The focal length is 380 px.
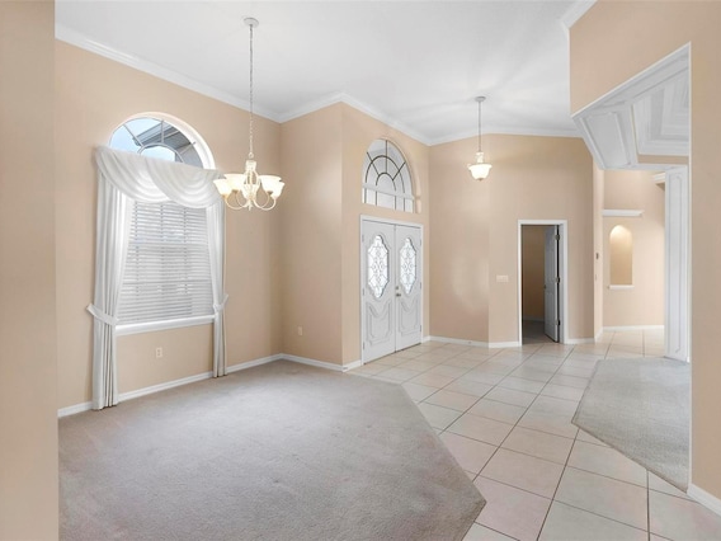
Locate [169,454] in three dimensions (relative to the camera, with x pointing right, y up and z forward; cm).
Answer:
(-145, -140, 294)

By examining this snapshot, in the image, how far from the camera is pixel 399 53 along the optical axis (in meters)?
4.07

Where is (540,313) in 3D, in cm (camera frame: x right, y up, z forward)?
(446, -105, 930)

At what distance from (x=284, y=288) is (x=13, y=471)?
4.50m

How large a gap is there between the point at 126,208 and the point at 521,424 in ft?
14.5

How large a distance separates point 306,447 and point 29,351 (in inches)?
84.7

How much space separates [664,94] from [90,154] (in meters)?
5.55

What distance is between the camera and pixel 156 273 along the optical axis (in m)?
4.42

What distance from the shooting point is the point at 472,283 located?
21.4ft

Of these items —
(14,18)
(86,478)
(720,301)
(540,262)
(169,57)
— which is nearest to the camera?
(14,18)

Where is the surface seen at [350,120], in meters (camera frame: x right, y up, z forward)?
(-0.12, 2.06, 5.22)

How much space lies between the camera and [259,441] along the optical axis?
313 centimetres

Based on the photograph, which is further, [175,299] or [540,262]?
[540,262]

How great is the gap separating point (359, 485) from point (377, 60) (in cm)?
411

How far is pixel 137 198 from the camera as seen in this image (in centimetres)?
409

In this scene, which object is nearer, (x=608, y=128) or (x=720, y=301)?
(x=720, y=301)

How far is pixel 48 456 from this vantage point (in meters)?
1.35

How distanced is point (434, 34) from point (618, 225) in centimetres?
648

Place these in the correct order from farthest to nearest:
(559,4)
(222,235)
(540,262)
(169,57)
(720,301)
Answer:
1. (540,262)
2. (222,235)
3. (169,57)
4. (559,4)
5. (720,301)

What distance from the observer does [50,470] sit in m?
1.35

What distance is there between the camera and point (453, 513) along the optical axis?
7.14 feet

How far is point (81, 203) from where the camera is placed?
379 cm

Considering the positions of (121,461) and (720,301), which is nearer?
(720,301)
